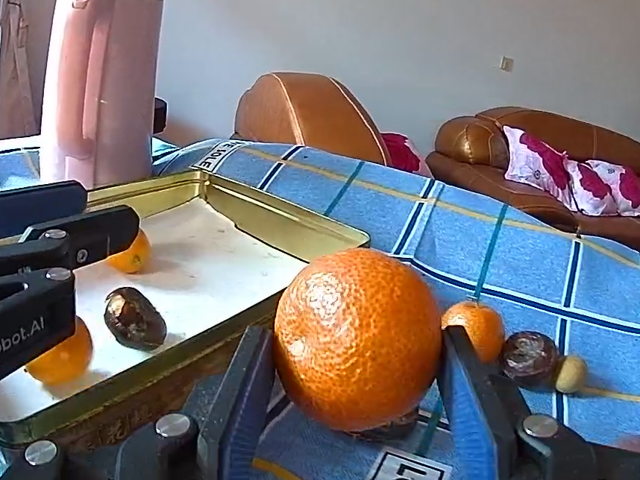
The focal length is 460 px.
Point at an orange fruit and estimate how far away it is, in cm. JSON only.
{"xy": [356, 319], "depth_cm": 10.3}
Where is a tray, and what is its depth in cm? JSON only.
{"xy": [228, 245], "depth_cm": 38.5}
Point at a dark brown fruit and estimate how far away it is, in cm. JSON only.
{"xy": [133, 319], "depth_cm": 22.3}
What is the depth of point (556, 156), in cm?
242.1
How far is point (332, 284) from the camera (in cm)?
11.0
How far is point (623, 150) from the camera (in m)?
2.91
